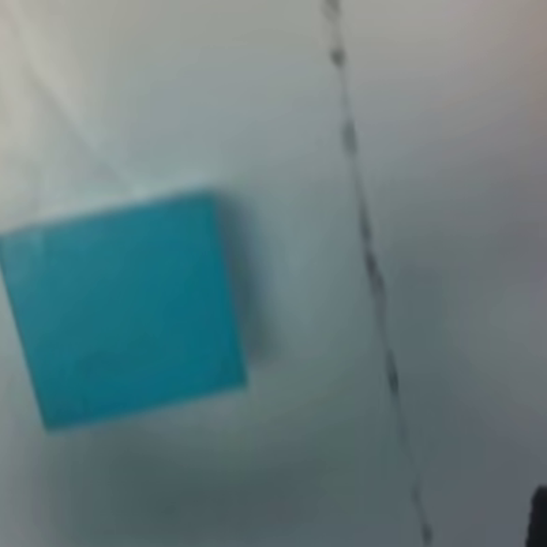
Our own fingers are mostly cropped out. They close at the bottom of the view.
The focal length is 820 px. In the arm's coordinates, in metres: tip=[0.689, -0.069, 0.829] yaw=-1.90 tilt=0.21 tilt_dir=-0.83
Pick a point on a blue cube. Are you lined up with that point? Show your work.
Blue cube: pixel (120, 296)
Where the gripper would land: (164, 400)
Offset right in the image ~ -0.010 m
Offset up in the image ~ 0.029 m
Image right, in the arm's axes = (cos(yaw), sin(yaw)) = (cos(-1.90), sin(-1.90)) = (-0.323, -0.946)
Image up, in the arm's axes = (-sin(yaw), cos(yaw)) = (0.946, -0.323)
Move = offset right * image right + offset up * image up = -0.010 * (-0.323, -0.946) + 0.029 * (0.946, -0.323) = (0.031, 0.000) m
Goal = tip + move = (0.689, -0.069) + (0.031, 0.000) = (0.720, -0.069) m
Distance to move = sqrt(0.031**2 + 0.000**2) = 0.031 m
Lined up (within 0.02 m)? 0.031 >= 0.02, so no
